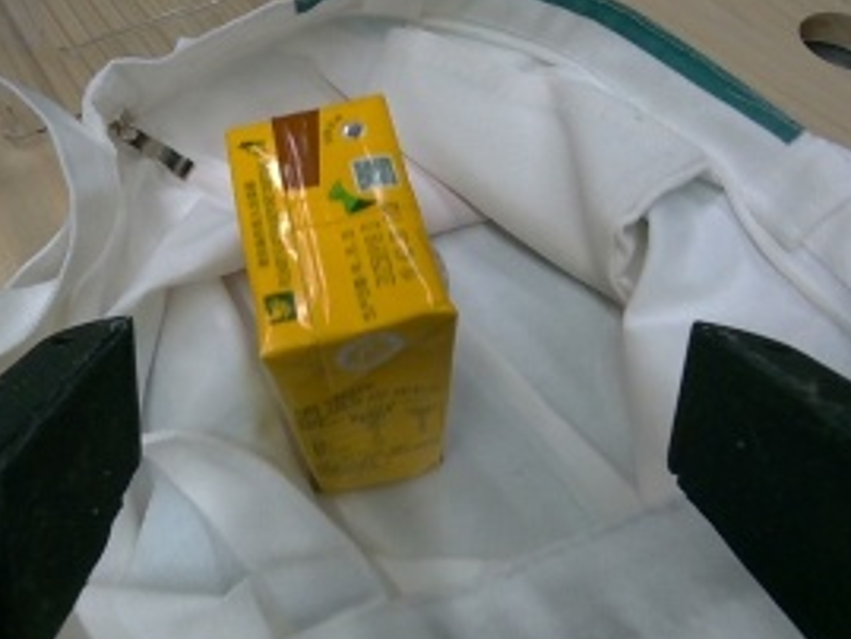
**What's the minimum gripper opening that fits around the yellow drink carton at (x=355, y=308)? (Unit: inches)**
1.5 in

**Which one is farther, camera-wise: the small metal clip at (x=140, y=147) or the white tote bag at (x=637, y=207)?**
the small metal clip

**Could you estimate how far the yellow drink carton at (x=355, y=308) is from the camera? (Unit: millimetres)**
140 mm

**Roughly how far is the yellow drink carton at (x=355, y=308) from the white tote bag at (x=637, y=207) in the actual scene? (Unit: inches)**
4.8 in

